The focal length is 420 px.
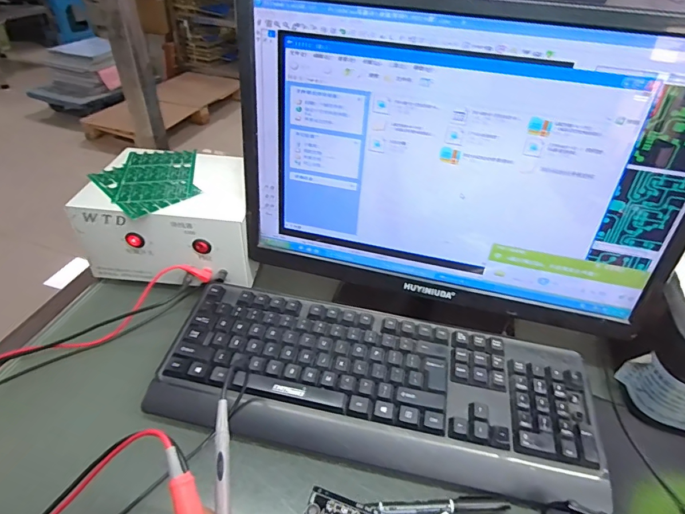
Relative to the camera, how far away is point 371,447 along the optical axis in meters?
0.388

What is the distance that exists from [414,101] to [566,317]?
28.1 centimetres

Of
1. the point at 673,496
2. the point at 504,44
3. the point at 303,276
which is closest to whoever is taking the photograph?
the point at 504,44

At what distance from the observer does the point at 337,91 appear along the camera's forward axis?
1.277 feet

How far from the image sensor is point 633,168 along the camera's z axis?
354mm

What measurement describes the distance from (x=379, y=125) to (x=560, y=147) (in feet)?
0.536

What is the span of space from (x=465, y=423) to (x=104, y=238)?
44.9 cm

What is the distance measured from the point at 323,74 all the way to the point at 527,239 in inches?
10.05

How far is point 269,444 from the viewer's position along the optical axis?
40.0 cm

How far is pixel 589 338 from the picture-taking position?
1.705 feet

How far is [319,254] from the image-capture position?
0.483 m

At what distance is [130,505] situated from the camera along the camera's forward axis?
354 millimetres

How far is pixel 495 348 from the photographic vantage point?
1.472 feet

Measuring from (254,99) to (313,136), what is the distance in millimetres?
67

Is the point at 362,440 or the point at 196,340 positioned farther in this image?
the point at 196,340

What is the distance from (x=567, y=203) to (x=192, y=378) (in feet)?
1.315

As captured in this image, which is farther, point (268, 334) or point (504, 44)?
point (268, 334)

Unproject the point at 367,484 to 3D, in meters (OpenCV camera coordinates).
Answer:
(0.022, 0.201, 0.371)

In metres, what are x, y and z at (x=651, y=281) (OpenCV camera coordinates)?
(0.302, 0.023, 0.399)

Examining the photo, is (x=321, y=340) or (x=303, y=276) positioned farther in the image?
(x=303, y=276)

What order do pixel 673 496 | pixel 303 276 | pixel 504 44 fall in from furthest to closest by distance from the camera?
pixel 303 276 → pixel 673 496 → pixel 504 44

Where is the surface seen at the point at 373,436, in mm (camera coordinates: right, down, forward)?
(29, 167, 389)

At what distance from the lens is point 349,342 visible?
447mm
